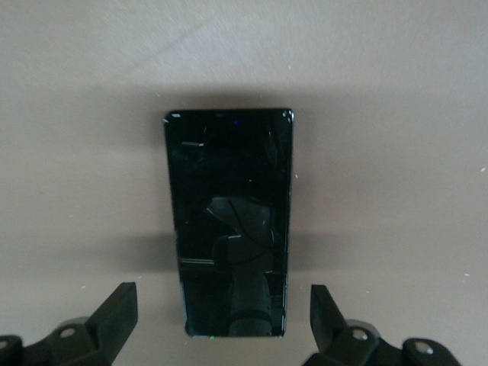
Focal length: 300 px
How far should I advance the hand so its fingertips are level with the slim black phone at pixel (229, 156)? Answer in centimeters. around 0.7 cm
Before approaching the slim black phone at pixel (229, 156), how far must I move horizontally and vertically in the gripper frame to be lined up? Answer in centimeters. right by 0.2 cm, up by 7.5 cm
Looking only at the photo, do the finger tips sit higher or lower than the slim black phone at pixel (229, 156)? lower
